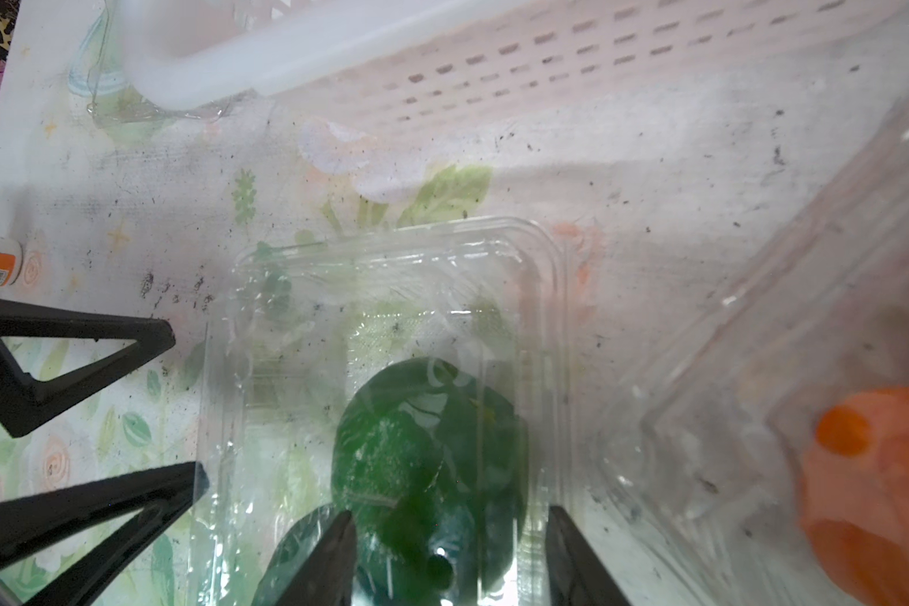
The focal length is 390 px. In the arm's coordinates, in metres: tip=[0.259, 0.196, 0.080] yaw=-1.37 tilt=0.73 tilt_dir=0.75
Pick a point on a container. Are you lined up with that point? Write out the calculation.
Container: pixel (405, 40)
Where the gripper would land if it went straight down: (522, 459)
Offset right in the picture ≈ -0.002 m
Offset up in the picture ≈ 0.106 m
Picture right, in the arm's axes = (cos(yaw), sin(yaw)) = (cos(-1.37), sin(-1.37)) = (0.199, -0.980)
Picture up, in the arm's axes = (-sin(yaw), cos(yaw)) = (0.980, 0.199)
Move = offset right × picture right + offset up × picture up = -0.002 × (0.199, -0.980) + 0.106 × (0.980, 0.199) = (0.103, 0.023) m
New position = tip + move = (0.259, 0.196) + (0.103, 0.023) = (0.362, 0.219) m
Length of the move = √(0.103² + 0.023²) = 0.106 m
Lined up (within 0.02 m)? 0.106 ≥ 0.02, so no
